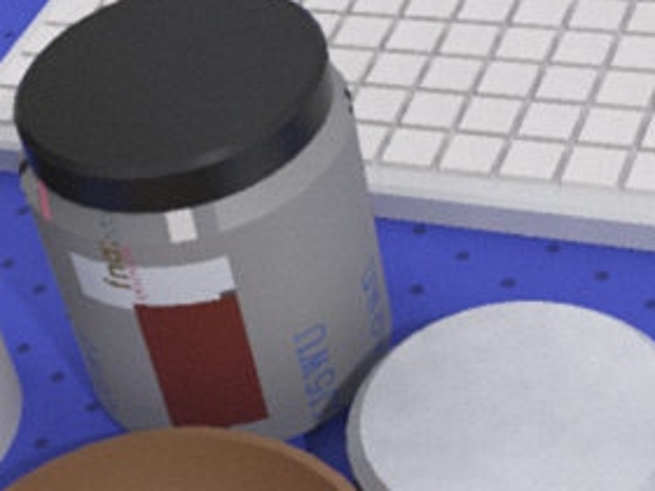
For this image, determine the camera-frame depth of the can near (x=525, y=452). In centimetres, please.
41.6 centimeters.

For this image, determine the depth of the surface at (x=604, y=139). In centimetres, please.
52.9 centimeters.

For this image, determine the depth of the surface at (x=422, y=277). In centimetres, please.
52.1 centimeters.

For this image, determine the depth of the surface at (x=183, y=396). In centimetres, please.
45.8 centimeters.

